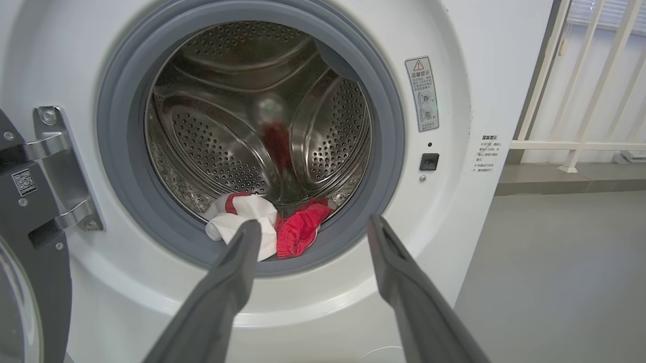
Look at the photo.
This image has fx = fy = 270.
If you measured from the camera, how much farther would the point at x=575, y=131 be than the point at x=517, y=262?

453 millimetres.

I'd like the distance from the camera to the point at x=421, y=28.

254 millimetres.

What's the distance from my viewpoint to the point at x=292, y=141?

620 millimetres.

Assess if the point at x=74, y=68 is at a larger distance from the camera than the point at x=262, y=61. Reply YES or NO.

NO.

